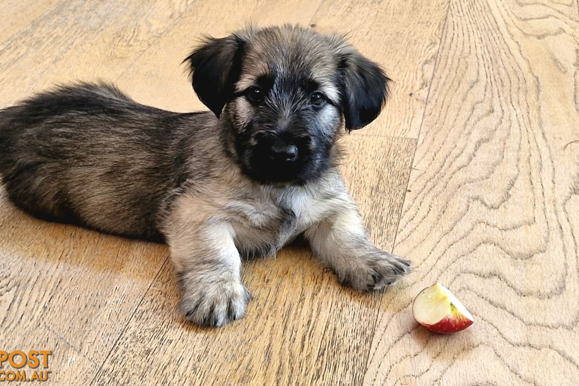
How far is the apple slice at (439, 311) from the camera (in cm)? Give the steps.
Edges: (422, 289), (461, 330)
Physical span ≈ 4.3 cm
Span in the image = √((461 - 422)² + (330 - 289)²) = 57 px
Focal length ≈ 1320 px
Depth = focal length · physical span / span in the image = 1320 · 4.3 / 57 = 99.6 cm
